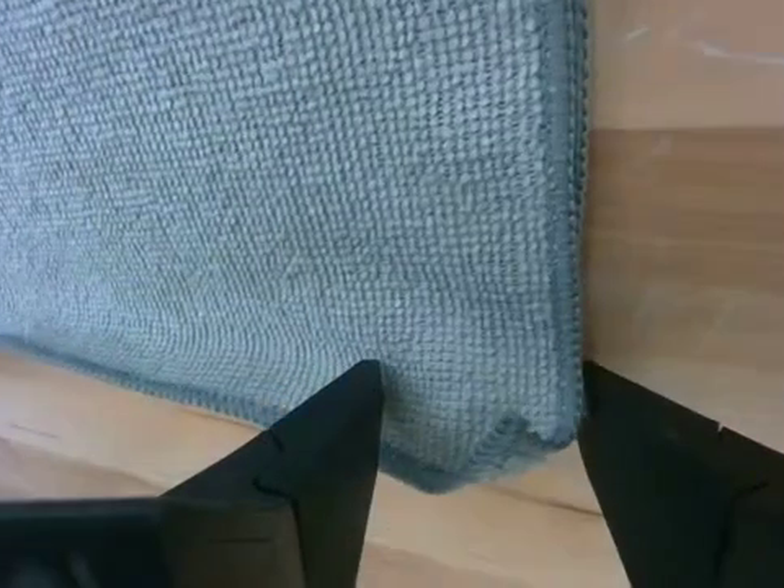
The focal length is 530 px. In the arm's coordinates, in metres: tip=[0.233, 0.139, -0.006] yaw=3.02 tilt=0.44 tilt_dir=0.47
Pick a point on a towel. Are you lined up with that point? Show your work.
Towel: pixel (484, 440)
Going straight down, the gripper lands at: (489, 386)
Gap right in the picture ≈ 0.001 m
Gap up in the picture ≈ -0.013 m
Picture right, in the arm's axes = (cos(yaw), sin(yaw)) = (cos(3.02), sin(3.02)) = (-0.993, 0.121)
Picture up, in the arm's axes = (-sin(yaw), cos(yaw)) = (-0.121, -0.993)
Move = gap right × picture right + gap up × picture up = 0.001 × (-0.993, 0.121) + (-0.013) × (-0.121, -0.993) = (0.001, 0.013) m
New position = tip + move = (0.233, 0.139) + (0.001, 0.013) = (0.234, 0.152) m
Length of the move = √(0.001² + 0.013²) = 0.013 m
Lined up (within 0.02 m)? 0.013 < 0.02, so yes
